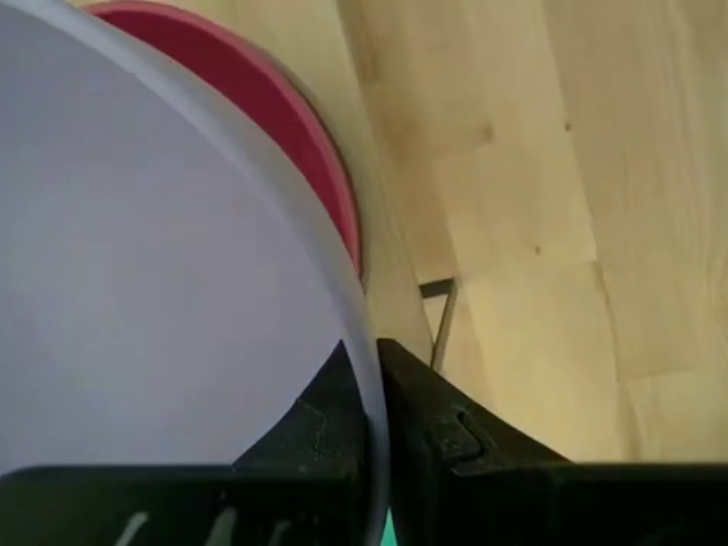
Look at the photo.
extra camera distance point (508, 331) compared to point (346, 373) ... 28.9 cm
point (9, 302) distance to camera ... 12.2 cm
point (724, 390) camera distance ... 34.9 cm
